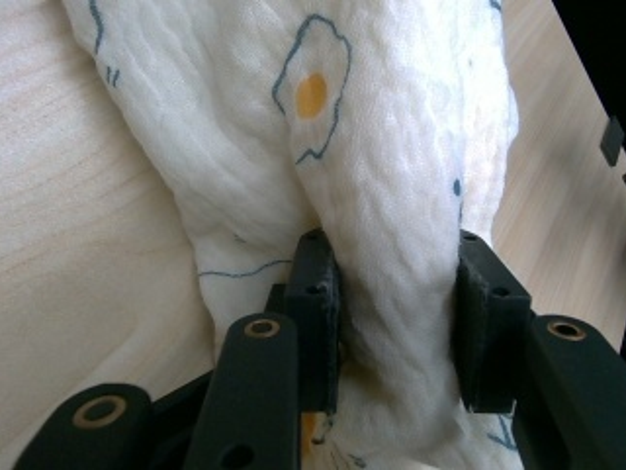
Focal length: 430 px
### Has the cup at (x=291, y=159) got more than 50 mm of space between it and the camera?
This photo doesn't show any cup.

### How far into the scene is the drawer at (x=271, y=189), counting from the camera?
I'd need a view that shows the drawer, and this one doesn't.

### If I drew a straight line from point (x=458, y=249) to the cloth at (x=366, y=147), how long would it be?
Around 29 mm, point to point.

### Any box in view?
No

